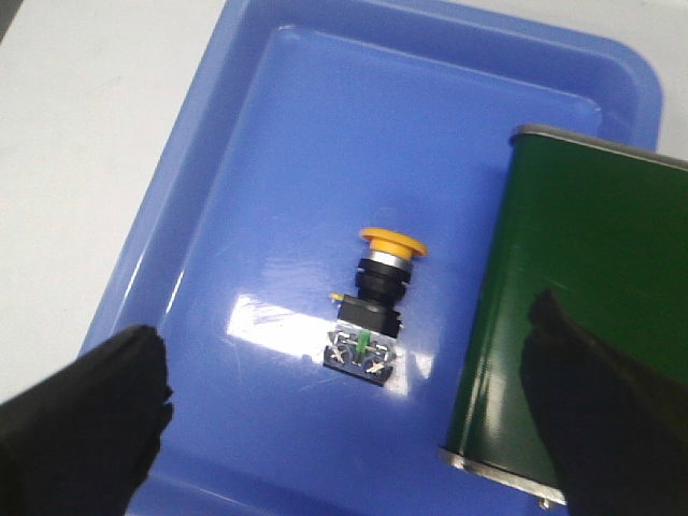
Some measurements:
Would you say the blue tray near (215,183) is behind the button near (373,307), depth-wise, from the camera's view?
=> Yep.
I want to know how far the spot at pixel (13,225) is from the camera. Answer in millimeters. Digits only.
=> 322
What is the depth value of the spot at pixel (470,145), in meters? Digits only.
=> 0.322
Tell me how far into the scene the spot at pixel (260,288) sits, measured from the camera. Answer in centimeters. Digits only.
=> 30.6
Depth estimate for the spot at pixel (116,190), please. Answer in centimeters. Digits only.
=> 32.5
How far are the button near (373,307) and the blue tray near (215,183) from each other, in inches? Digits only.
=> 5.0
